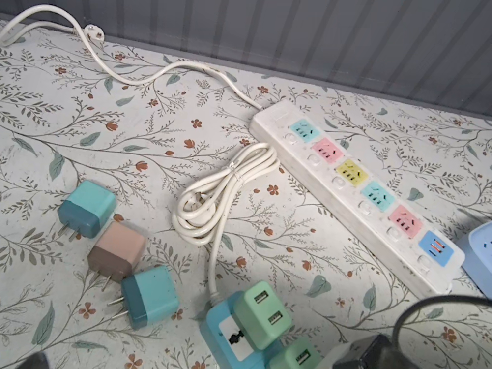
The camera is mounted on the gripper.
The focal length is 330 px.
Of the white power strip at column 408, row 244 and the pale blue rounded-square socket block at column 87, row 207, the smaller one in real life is the pale blue rounded-square socket block.
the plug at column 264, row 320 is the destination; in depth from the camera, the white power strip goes closer
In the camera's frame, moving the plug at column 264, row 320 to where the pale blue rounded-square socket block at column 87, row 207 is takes 16.9 cm to the left, 7.7 cm up and 8.0 cm forward.
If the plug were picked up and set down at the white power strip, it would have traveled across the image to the right.
